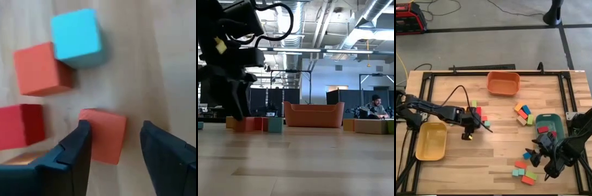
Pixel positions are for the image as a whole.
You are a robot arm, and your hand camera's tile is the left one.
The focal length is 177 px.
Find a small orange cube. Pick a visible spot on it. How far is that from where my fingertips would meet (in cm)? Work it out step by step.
Where the fingertips would meet: at (115, 130), depth ≈ 11.0 cm
Small orange cube: at (105, 133), depth ≈ 10.5 cm
Ahead = object depth − fingertip depth = 10.5 − 11.0 = -0.5 cm
Right of the fingertips ≈ -0.6 cm
Down from the fingertips ≈ 0.1 cm
Straight-line distance = √(ahead² + right² + down²) = √((-0.5)² + (-0.6)² + 0.1²) = 0.8 cm
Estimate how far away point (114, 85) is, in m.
0.121
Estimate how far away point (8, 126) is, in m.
0.101
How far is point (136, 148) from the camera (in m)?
0.121
